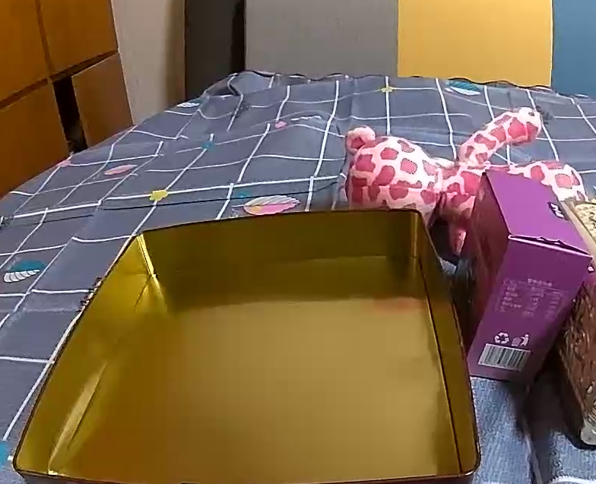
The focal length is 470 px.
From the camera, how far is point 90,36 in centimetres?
124.8

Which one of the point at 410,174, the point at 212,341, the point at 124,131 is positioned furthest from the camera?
the point at 124,131

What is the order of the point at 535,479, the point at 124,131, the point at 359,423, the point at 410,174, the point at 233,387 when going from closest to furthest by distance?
the point at 535,479
the point at 359,423
the point at 233,387
the point at 410,174
the point at 124,131

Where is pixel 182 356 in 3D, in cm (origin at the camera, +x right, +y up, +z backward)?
(-9.4, -8.9, -36.2)

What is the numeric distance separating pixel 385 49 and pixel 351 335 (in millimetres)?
910

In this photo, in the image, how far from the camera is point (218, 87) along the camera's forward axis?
1.151m

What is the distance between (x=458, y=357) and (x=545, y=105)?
0.850m

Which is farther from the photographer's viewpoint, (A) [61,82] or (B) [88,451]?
(A) [61,82]

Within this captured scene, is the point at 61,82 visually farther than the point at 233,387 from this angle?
Yes

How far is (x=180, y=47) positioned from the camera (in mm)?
1416

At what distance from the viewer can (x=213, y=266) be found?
0.462 metres

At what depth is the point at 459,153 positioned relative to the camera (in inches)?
16.81

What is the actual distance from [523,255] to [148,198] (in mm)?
519

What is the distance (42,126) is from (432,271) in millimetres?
1119

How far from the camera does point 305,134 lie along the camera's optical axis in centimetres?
75.6

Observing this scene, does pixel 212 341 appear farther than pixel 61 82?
No

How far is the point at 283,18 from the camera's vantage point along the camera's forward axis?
1108 millimetres

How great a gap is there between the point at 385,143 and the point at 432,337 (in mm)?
191

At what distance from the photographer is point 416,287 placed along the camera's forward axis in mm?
408

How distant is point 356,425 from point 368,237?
7.86 inches

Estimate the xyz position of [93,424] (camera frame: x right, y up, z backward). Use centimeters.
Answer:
(-15.8, -12.8, -31.0)

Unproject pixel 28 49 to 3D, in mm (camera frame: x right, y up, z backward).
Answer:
(-677, 535, -985)

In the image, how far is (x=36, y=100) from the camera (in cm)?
104.8
